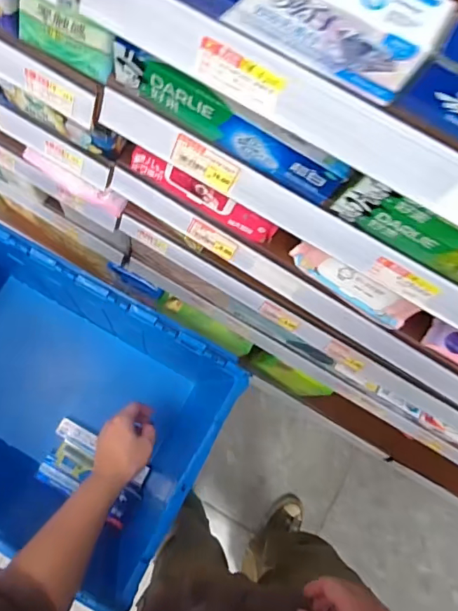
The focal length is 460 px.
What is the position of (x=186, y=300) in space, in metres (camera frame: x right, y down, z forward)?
(-0.116, -0.015, 1.173)

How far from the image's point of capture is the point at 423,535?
1.641 metres

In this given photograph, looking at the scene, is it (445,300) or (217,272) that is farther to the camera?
(217,272)

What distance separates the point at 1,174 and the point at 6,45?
26.03 inches

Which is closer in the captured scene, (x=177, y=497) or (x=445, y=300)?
(x=445, y=300)

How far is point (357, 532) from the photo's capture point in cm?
163.6

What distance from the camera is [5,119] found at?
63.3 centimetres

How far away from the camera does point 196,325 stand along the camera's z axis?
1220mm

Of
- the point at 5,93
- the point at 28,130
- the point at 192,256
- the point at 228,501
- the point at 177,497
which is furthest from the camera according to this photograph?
the point at 228,501

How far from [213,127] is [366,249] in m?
0.188

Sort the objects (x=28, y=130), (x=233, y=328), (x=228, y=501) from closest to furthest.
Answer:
1. (x=28, y=130)
2. (x=233, y=328)
3. (x=228, y=501)

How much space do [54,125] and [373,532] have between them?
159.7 cm

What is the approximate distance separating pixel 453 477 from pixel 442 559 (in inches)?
12.14

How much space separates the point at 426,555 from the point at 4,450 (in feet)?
4.510

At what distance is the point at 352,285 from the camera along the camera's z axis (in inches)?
23.67

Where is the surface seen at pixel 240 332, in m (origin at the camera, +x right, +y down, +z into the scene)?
(0.020, 0.065, 1.203)

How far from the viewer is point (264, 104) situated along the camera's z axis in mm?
325

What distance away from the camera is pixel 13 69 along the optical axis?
0.475m

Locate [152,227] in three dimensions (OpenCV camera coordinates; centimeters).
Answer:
(-13.8, -13.8, 79.3)

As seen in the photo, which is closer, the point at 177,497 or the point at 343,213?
the point at 343,213

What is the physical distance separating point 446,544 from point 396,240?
156.6 centimetres

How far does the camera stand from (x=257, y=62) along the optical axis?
12.17 inches

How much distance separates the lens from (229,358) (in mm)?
761
